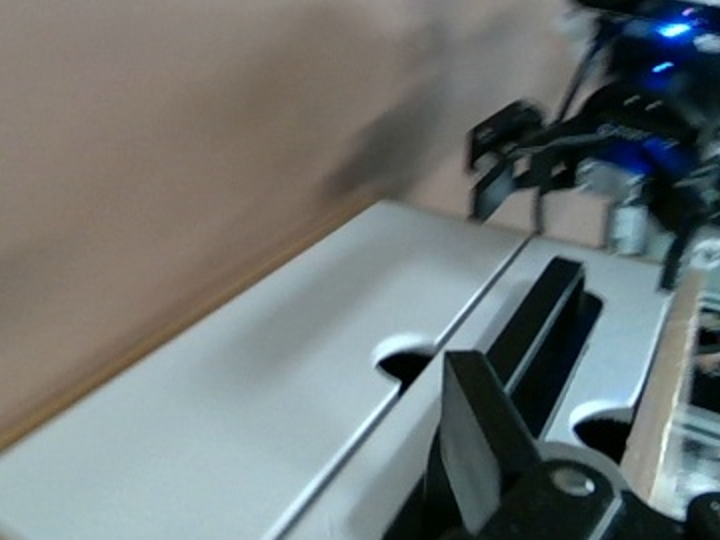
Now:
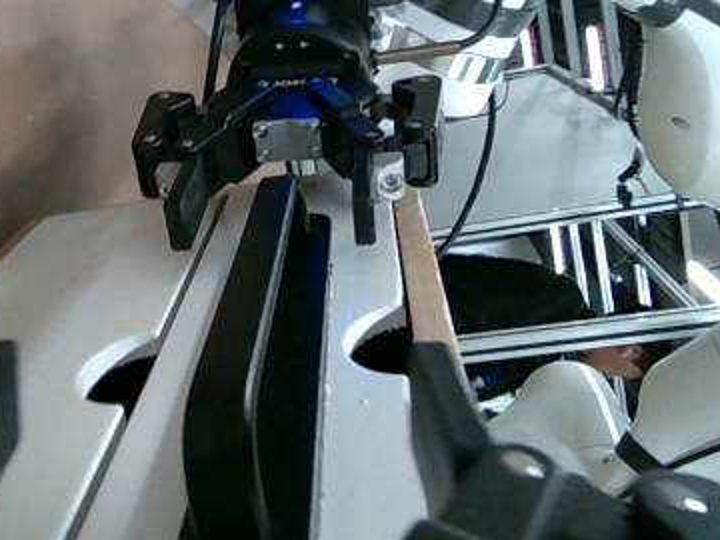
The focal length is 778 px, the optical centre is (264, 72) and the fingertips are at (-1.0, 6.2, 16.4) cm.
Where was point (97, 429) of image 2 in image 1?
[376, 395]
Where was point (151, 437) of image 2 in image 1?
[409, 419]
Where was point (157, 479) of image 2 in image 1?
[405, 453]
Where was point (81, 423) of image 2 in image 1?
[367, 386]
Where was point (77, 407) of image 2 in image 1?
[365, 373]
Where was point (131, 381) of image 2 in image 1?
[409, 368]
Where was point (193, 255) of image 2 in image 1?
[484, 283]
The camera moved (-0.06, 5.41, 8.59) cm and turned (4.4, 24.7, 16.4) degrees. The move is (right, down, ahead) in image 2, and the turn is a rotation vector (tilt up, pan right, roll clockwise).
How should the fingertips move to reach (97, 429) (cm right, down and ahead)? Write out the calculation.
Same point in image 1: (376, 395)
Lens distortion: too large to triangulate
Estimated depth ≈ 21.6 cm
Right of the camera = (x − centre x) × depth ÷ focal length = (97 − 264) × 21.6 ÷ 778 = -4.6 cm
Down from the camera = (y − centre y) × depth ÷ focal length = (429 − 72) × 21.6 ÷ 778 = 9.9 cm
Offset = (right, down, depth) − fingertips = (-4.6, 9.9, 21.6) − (-1.0, 6.2, 16.4) = (-3.6, 3.7, 5.2) cm
Between the fingers? no
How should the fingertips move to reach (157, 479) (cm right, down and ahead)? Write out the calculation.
Same point in image 1: (405, 453)
Lens distortion: small, but the point shifts too little to triangulate reliably
Estimated depth ≈ 19.0 cm
Right of the camera = (x − centre x) × depth ÷ focal length = (157 − 264) × 19.0 ÷ 778 = -2.6 cm
Down from the camera = (y − centre y) × depth ÷ focal length = (479 − 72) × 19.0 ÷ 778 = 9.9 cm
Offset = (right, down, depth) − fingertips = (-2.6, 9.9, 19.0) − (-1.0, 6.2, 16.4) = (-1.6, 3.7, 2.6) cm
Between the fingers? no
